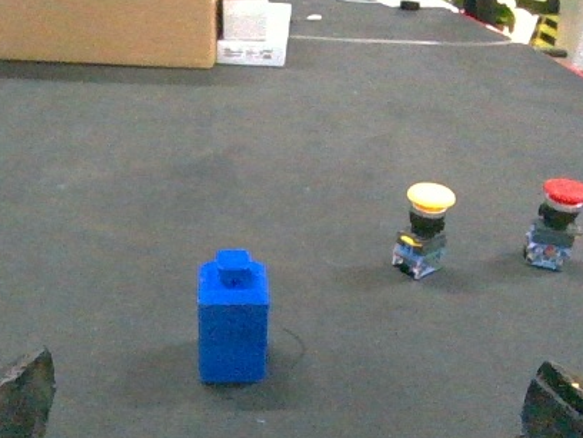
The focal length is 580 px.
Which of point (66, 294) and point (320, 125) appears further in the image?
point (320, 125)

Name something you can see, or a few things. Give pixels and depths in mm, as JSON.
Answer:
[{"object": "bench", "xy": [129, 182], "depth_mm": 673}]

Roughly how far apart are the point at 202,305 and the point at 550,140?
2.356ft

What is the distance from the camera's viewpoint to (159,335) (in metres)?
0.429

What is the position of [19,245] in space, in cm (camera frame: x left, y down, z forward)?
(26.1, 2.5, 53.3)

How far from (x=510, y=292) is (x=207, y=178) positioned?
36.3 centimetres

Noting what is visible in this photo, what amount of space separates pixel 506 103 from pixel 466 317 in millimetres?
681

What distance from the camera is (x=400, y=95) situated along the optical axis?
1.069m

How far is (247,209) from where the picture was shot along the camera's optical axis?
24.74 inches

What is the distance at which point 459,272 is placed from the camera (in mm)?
539

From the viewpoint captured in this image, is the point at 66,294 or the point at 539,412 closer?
the point at 539,412

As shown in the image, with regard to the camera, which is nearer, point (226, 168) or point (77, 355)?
point (77, 355)

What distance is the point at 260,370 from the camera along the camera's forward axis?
1.276 ft

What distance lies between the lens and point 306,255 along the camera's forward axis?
548mm

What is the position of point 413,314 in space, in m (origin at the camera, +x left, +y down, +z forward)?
(-0.098, 0.078, 0.477)

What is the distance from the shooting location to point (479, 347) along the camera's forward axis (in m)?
0.449

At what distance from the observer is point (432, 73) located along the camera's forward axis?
1222 mm

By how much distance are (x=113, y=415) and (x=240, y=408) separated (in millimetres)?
82
